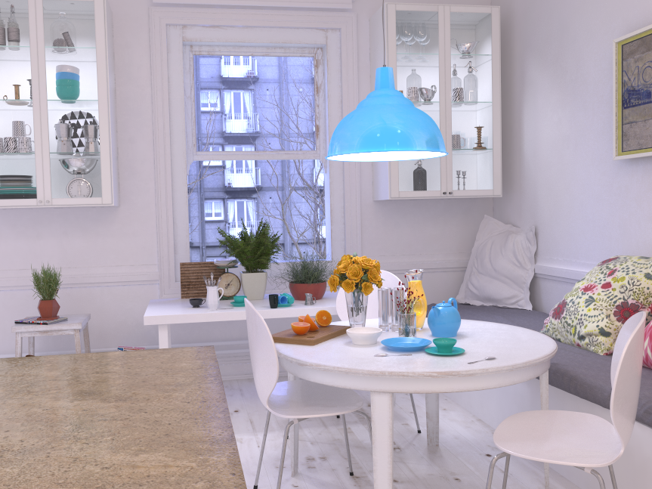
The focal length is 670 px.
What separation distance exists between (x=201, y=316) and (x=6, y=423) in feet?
8.73

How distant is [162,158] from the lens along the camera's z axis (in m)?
4.59

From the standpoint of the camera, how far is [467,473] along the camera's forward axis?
2.96 meters

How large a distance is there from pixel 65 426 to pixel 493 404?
2.88 m

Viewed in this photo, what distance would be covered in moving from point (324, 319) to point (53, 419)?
6.45 ft

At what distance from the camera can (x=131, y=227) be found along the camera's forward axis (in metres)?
4.58

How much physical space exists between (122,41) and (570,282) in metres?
3.31

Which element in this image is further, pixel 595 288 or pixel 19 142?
pixel 19 142

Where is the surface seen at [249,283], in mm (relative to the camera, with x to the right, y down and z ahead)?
(-477, 245, 4173)

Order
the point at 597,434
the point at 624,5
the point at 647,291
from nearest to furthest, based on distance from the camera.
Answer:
the point at 597,434
the point at 647,291
the point at 624,5

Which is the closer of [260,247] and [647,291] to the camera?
[647,291]

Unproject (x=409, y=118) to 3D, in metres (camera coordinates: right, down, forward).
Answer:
(0.36, -0.54, 2.90)

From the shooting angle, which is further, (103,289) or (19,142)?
(103,289)

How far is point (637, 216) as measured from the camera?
139 inches

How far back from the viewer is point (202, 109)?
4.79 meters

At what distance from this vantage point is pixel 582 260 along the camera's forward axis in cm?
401

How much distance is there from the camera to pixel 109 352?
5.19 feet

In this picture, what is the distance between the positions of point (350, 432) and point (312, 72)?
2.67 m

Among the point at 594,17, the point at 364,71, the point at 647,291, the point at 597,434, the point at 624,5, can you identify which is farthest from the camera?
the point at 364,71

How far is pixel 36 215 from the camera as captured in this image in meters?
4.44

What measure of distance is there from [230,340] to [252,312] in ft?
7.85

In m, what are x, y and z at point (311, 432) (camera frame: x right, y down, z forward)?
(-0.08, 0.99, 3.54)

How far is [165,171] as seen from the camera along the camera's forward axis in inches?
181
